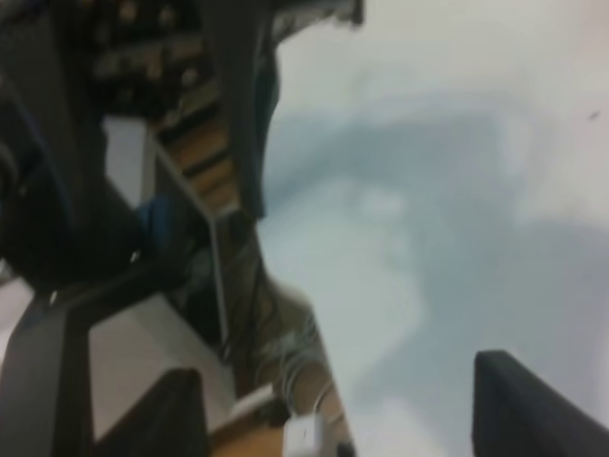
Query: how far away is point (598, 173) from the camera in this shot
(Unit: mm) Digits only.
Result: 372
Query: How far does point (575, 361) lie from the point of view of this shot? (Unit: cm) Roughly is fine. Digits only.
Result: 30
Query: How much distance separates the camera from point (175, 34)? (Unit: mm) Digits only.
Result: 237
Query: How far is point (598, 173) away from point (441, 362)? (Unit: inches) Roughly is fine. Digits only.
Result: 6
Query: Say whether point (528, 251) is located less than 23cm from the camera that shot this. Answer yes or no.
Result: No.
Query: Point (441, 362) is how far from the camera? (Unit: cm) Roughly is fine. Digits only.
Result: 34
